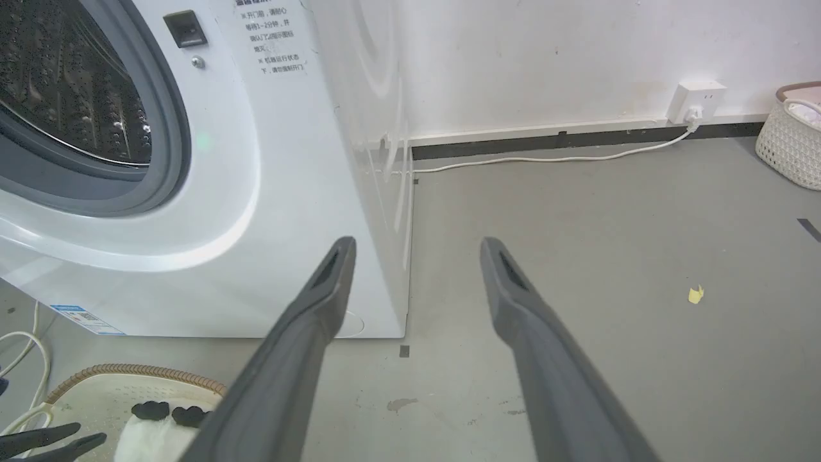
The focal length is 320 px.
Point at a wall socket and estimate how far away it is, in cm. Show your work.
Location: (696, 99)
Edge pixels: (671, 103), (721, 101)
Span in the image = √((721 - 671)² + (103 - 101)²) = 50 px
Real span ≈ 10.8 cm
Depth = focal length · real span / span in the image = 320 · 10.8 / 50 = 69.1 cm
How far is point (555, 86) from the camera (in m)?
0.72
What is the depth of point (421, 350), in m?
0.53
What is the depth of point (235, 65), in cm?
20.9
